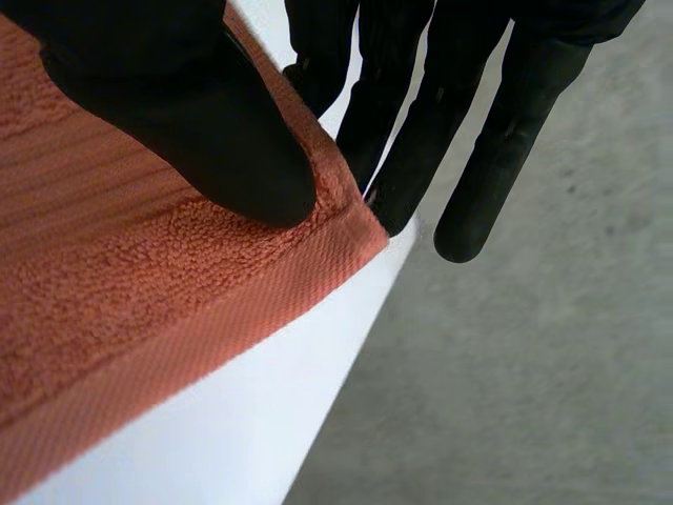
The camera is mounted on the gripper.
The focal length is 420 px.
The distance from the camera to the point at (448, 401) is 746 mm.
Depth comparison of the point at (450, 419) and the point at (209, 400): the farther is the point at (450, 419).
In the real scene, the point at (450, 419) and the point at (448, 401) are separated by 42 mm, point to point.
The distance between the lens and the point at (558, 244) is 568 mm.
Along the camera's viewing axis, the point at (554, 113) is 507 mm out.
